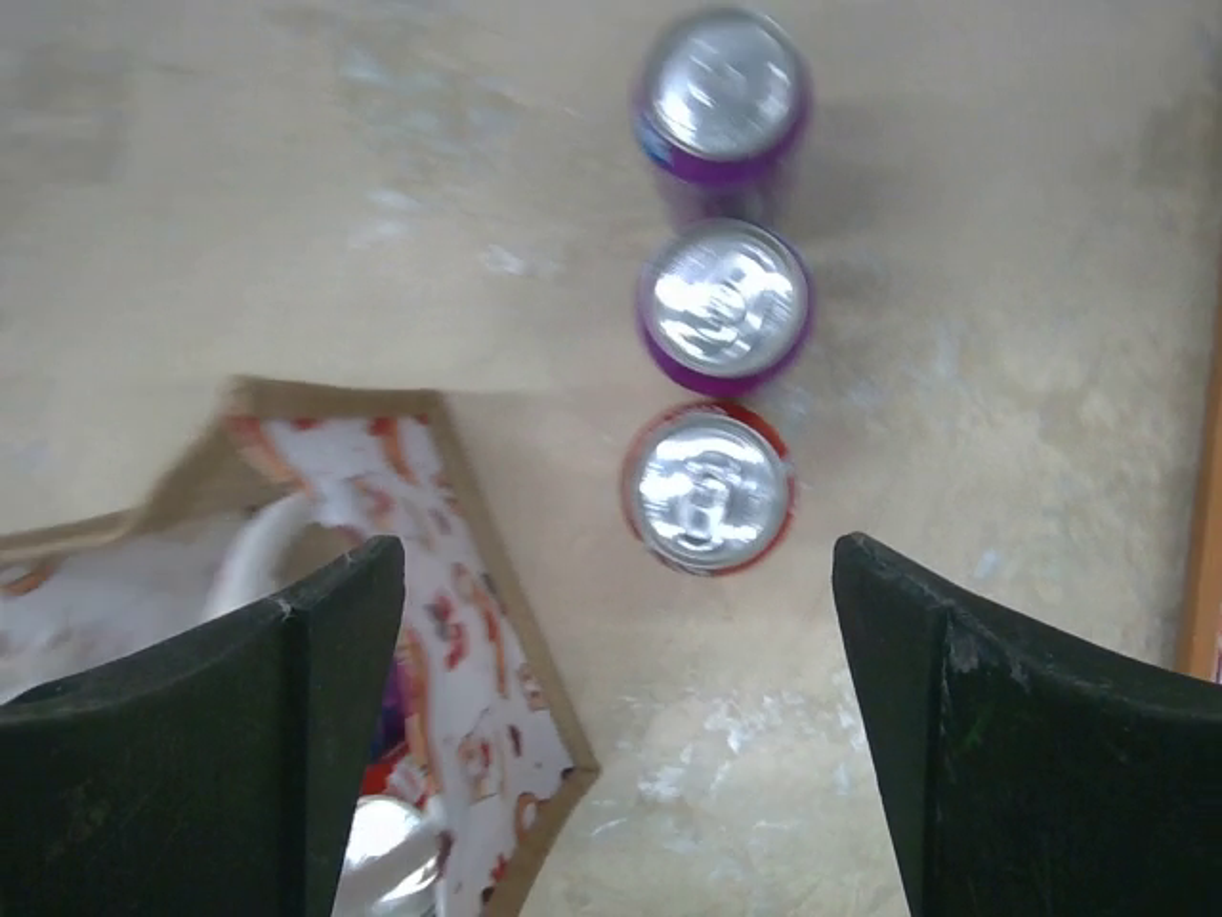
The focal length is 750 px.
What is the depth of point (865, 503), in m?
0.367
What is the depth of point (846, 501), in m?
0.368
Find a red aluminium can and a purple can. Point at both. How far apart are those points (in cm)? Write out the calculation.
Red aluminium can: at (707, 482), depth ≈ 26.3 cm
Purple can: at (722, 104), depth ≈ 26.1 cm
Difference in the image plane ≈ 13.3 cm
Depth difference = 26.3 - 26.1 = 0.2 cm
Distance = sqrt(difference in the image plane^2 + depth difference^2) = sqrt(13.3^2 + 0.2^2) = 13.3 cm
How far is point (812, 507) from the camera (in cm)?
37.1
